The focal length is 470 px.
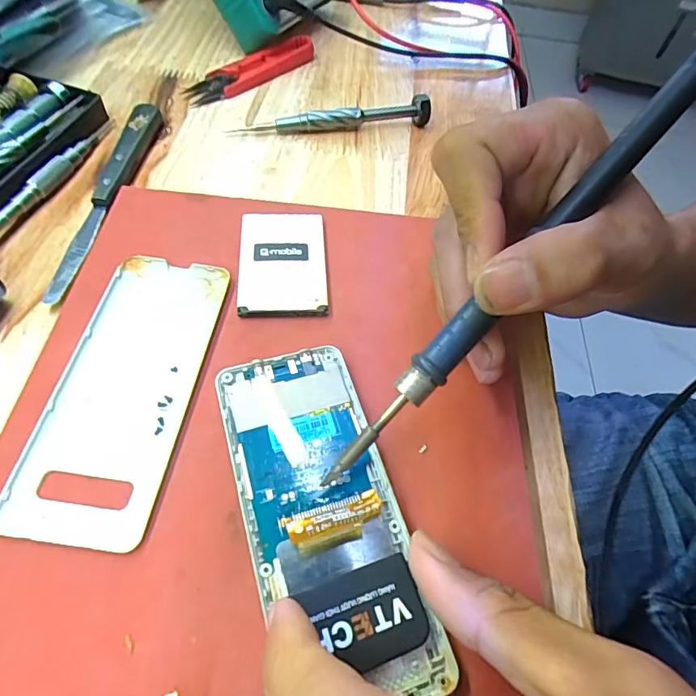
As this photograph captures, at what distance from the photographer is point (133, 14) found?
1.148ft

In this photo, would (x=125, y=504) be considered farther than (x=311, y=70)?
No

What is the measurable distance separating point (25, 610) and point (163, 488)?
0.050m

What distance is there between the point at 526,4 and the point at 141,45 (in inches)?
67.60

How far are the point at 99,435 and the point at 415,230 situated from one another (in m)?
0.171

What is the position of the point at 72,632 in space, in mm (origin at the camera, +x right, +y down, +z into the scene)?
(-82, 85, 140)

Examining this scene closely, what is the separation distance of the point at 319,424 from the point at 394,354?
4.8cm

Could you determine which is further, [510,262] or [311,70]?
[311,70]

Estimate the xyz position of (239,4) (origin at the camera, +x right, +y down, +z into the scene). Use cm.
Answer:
(-7.0, -22.0, 30.0)

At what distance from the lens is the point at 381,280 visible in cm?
22.4

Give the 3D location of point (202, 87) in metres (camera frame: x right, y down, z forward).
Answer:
(-0.094, -0.168, 0.301)

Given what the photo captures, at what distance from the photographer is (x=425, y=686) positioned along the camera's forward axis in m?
0.135

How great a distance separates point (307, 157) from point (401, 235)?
8.8cm

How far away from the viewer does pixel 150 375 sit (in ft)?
0.609

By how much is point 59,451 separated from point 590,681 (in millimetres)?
172

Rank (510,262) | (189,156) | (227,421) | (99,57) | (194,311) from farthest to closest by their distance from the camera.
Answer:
(99,57)
(189,156)
(194,311)
(227,421)
(510,262)

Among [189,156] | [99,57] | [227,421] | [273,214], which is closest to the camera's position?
[227,421]

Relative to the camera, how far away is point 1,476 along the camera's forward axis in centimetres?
16.4

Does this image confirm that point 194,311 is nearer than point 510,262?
No

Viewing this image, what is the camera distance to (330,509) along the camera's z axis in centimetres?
15.8

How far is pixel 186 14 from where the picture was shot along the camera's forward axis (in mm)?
354

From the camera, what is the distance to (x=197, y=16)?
361 millimetres

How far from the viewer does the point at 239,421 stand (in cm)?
17.3
